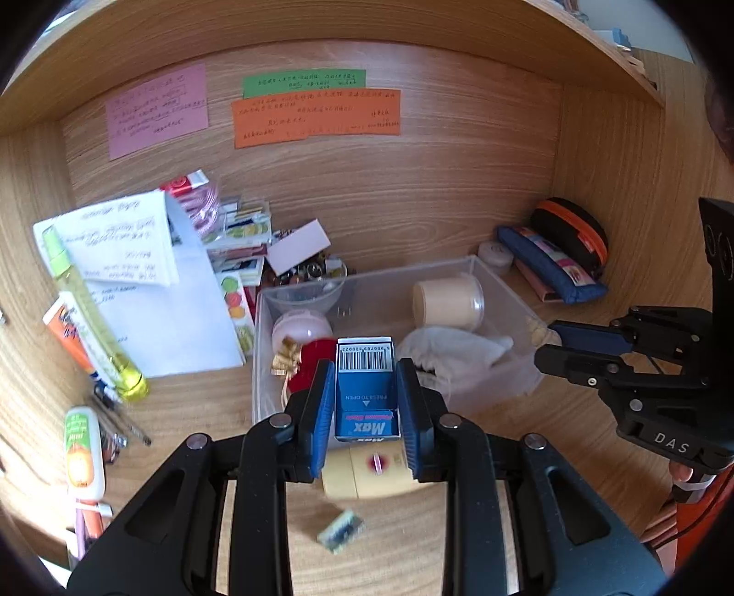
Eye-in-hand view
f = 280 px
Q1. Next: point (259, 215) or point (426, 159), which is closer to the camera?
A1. Point (259, 215)

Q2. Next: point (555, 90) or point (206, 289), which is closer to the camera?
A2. Point (206, 289)

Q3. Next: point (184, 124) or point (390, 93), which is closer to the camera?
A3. Point (184, 124)

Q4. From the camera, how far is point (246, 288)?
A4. 0.269 metres

